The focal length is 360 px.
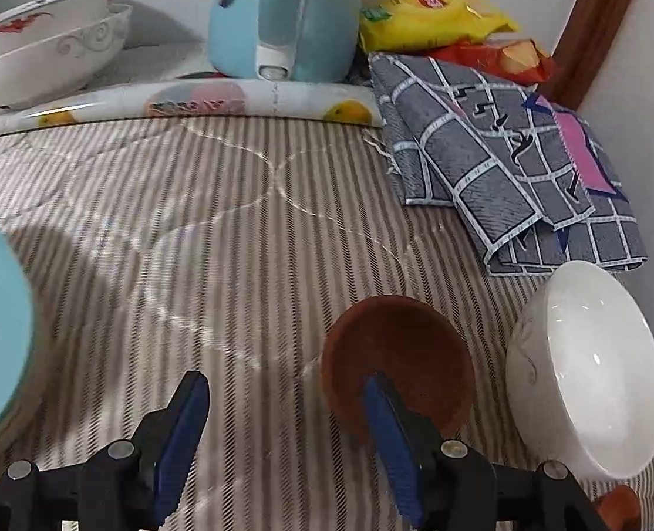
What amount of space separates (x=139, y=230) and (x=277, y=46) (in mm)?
184

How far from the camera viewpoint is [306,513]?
127mm

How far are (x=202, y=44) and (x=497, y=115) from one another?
34.0 centimetres

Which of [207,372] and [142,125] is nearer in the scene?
[207,372]

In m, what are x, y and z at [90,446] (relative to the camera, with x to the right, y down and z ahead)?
(-0.104, 0.080, 0.120)

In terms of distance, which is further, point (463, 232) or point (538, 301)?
point (463, 232)

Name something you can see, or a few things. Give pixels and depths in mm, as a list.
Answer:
- large white porcelain bowl (587, 367): 177 mm

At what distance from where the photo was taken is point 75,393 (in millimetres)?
131

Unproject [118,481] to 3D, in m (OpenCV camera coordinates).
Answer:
(-0.043, 0.046, 0.057)

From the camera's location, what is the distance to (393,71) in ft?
0.789

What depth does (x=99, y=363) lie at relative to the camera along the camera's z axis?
14.3 cm

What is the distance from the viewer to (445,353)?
16.1 centimetres

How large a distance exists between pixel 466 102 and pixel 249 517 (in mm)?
308

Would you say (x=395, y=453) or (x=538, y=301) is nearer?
(x=395, y=453)

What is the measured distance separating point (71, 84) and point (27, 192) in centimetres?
12.2

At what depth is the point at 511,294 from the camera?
22.4 cm

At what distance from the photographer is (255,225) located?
21.0 cm

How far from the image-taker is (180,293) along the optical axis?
0.174m
